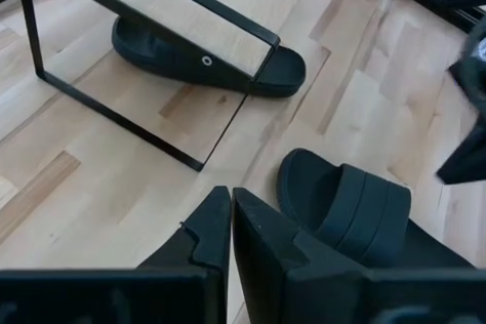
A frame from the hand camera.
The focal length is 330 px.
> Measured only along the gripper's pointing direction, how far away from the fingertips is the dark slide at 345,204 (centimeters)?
It's 17.9 cm.
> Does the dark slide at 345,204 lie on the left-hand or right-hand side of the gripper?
Right!
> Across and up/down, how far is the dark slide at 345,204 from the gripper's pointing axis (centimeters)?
You'd move 12.6 cm right and 10.7 cm down.
